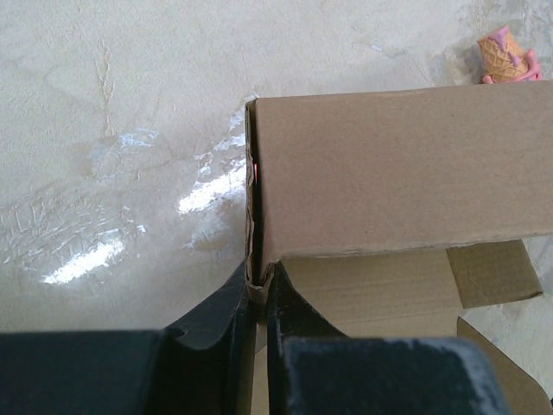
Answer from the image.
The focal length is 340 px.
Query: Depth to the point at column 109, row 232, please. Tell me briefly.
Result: I'd estimate 209 millimeters.
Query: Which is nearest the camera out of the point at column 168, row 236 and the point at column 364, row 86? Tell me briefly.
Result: Should be the point at column 168, row 236.
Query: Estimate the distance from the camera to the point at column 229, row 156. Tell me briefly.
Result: Estimated at 230 millimeters.
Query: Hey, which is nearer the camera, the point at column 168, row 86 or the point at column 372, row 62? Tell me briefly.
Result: The nearer one is the point at column 168, row 86.
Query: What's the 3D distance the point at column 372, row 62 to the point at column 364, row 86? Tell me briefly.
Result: 21 millimeters or so.
